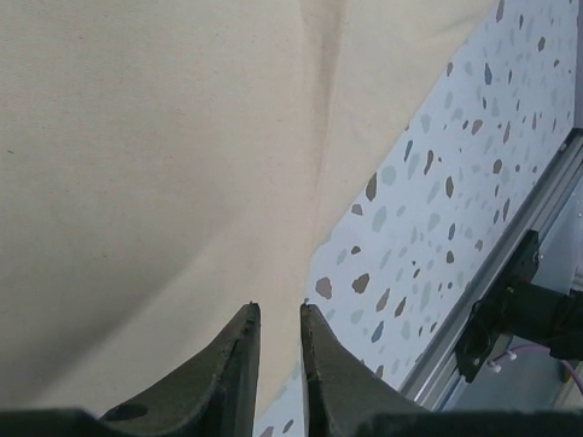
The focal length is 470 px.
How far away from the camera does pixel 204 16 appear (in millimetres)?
180

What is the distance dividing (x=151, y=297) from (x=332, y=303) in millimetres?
147

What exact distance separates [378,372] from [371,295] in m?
0.08

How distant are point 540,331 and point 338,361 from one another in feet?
1.56

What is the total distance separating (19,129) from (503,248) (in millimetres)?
502

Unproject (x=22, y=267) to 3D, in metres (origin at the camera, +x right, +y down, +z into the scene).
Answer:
(-0.082, 0.015, 0.144)

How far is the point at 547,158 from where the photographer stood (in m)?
0.57

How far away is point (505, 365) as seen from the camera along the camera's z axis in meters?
0.62

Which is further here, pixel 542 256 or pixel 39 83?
pixel 542 256

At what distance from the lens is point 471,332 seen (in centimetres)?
48.8

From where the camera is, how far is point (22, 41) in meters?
0.14

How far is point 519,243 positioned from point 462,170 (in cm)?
19.5

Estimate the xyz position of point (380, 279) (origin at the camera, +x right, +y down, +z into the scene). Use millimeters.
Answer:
(67, 46, 349)

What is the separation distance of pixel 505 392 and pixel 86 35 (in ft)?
2.26

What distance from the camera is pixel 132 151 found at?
0.17 metres

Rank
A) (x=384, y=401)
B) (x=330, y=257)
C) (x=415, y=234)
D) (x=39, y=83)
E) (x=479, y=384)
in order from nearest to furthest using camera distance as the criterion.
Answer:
(x=384, y=401) < (x=39, y=83) < (x=330, y=257) < (x=415, y=234) < (x=479, y=384)

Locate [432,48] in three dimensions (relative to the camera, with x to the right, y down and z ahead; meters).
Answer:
(0.098, -0.117, 0.324)

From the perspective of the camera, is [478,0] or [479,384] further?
[479,384]

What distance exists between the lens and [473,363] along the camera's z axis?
50.2 centimetres

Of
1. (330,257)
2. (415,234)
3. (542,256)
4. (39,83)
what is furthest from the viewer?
(542,256)

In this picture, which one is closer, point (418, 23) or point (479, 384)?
point (418, 23)

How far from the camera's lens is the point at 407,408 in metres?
0.07

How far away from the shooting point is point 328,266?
29.9cm
